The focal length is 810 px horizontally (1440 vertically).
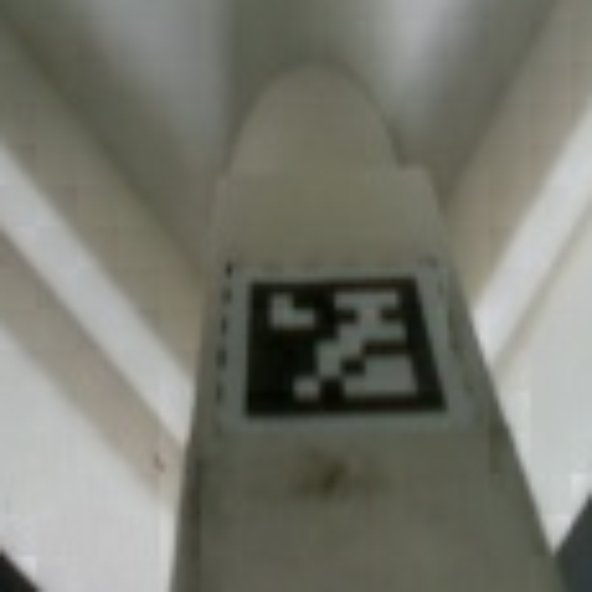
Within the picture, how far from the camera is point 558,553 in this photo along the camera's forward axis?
0.176 m

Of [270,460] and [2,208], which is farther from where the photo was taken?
[2,208]

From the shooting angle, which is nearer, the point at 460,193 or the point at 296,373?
the point at 296,373

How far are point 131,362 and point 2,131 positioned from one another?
2.8 cm

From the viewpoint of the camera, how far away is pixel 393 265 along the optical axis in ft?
0.322

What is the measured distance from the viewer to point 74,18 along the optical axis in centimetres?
14.6

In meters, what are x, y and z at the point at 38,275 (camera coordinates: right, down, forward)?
(-0.040, -0.002, 0.127)

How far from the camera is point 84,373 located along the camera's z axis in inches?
5.11

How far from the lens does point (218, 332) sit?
88mm

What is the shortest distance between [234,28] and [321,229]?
0.169 ft

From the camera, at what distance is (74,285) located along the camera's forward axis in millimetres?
126

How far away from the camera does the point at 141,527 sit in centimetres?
13.4

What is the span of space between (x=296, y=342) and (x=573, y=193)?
6.1 cm

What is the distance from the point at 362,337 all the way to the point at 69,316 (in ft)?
0.194

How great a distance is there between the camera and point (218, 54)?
14.8 cm

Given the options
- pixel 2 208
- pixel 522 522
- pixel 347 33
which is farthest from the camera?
pixel 347 33

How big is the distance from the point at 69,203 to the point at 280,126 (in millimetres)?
37

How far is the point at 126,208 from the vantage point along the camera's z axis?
5.77 inches

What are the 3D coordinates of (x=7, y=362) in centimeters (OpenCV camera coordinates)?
(-4.5, 0.6, 12.7)

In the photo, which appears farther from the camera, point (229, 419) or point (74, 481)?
point (74, 481)

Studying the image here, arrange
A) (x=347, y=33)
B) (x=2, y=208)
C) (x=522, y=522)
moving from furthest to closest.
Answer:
(x=347, y=33) > (x=2, y=208) > (x=522, y=522)

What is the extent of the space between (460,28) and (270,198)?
57 mm

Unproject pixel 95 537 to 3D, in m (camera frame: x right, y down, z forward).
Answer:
(-0.033, 0.022, 0.134)
